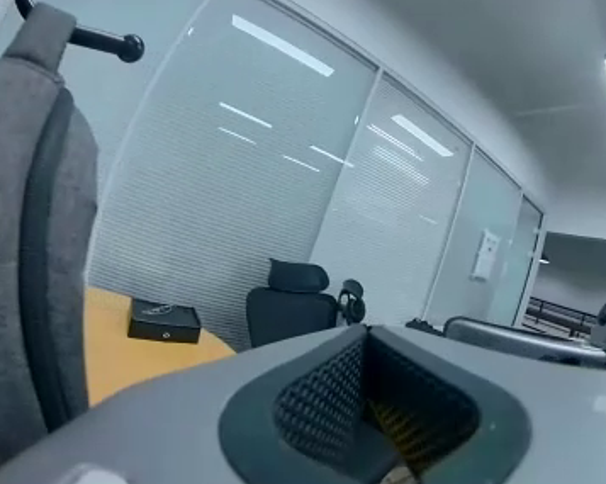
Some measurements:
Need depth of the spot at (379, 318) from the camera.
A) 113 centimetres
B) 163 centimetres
B
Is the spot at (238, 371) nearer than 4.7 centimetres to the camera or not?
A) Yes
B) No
B
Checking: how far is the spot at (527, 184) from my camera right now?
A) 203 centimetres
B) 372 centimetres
A
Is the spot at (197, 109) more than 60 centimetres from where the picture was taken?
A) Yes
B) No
A
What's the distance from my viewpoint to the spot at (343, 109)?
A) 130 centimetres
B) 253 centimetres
A
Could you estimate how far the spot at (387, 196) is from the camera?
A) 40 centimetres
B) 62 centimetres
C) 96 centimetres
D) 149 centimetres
D
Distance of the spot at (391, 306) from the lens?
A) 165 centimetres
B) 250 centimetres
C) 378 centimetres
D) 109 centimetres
A
